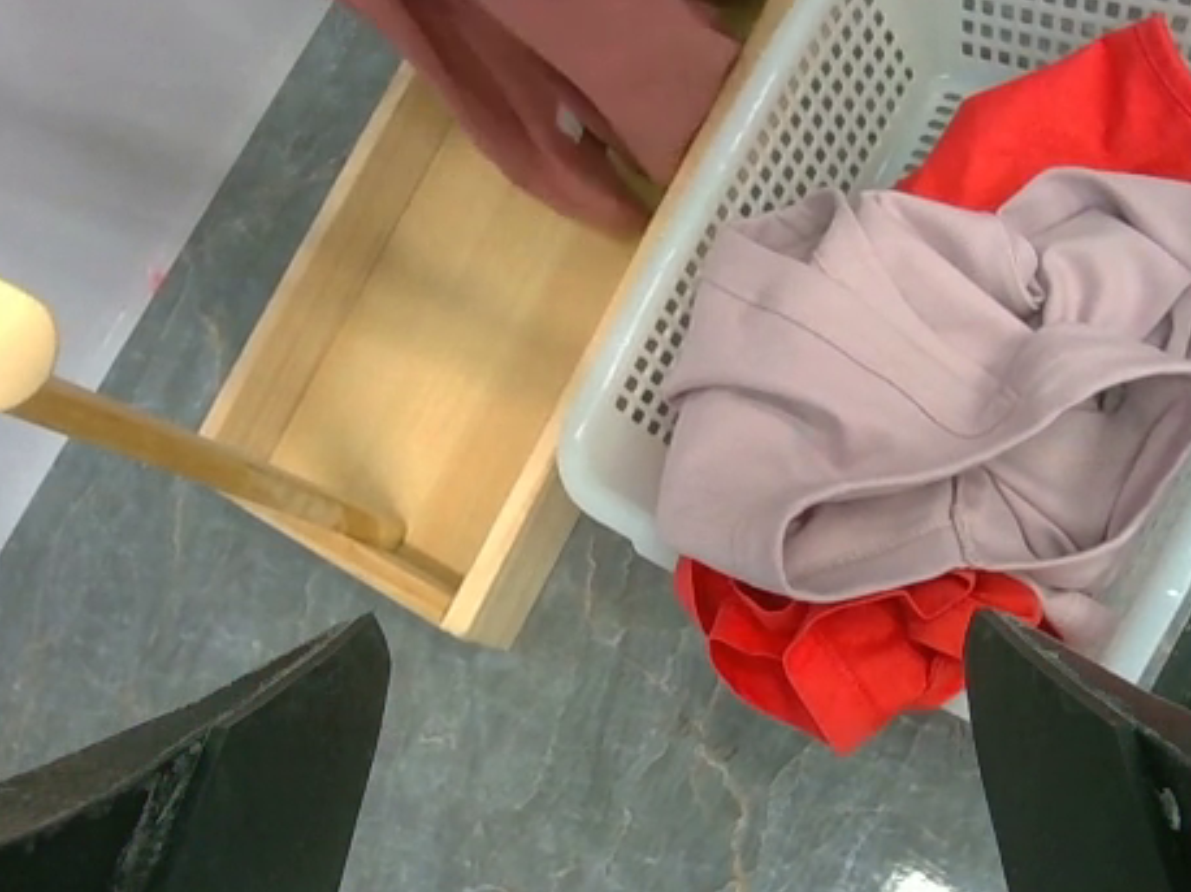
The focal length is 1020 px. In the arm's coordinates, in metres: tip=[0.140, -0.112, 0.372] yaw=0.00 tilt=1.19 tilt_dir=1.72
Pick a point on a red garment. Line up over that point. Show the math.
Red garment: at (833, 669)
Going straight down, the gripper lands at: (954, 750)
Offset right in the picture ≈ -0.026 m
Offset up in the picture ≈ 0.024 m
Picture right, in the arm's axes = (cos(yaw), sin(yaw)) = (cos(0.00), sin(0.00)) = (1.000, 0.000)
Picture up, in the arm's axes = (-sin(yaw), cos(yaw)) = (0.000, 1.000)
Move = offset right * picture right + offset up * picture up = -0.026 * (1.000, 0.000) + 0.024 * (0.000, 1.000) = (-0.026, 0.024) m
Goal = tip + move = (0.140, -0.112) + (-0.026, 0.024) = (0.114, -0.088) m
Length of the move = sqrt((-0.026)^2 + 0.024^2) = 0.035 m
Lined up before the move (within 0.02 m)? 0.035 >= 0.02, so no
